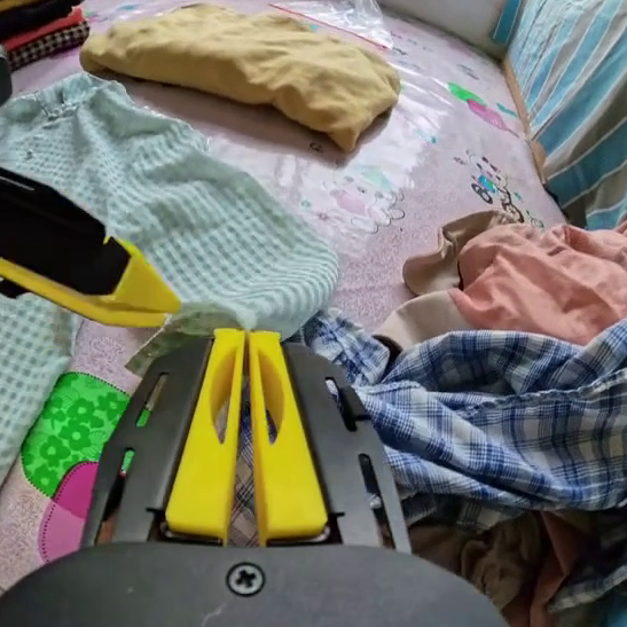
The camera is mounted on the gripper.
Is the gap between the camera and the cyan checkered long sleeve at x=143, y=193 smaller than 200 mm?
no
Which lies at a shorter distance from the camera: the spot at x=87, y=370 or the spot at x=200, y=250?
The spot at x=87, y=370 is closest.
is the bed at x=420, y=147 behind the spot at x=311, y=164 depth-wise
yes
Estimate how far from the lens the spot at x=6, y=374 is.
About 238 mm from the camera.
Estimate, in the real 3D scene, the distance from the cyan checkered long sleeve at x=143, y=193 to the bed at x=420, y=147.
Estimated: 589 mm.
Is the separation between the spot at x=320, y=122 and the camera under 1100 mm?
yes
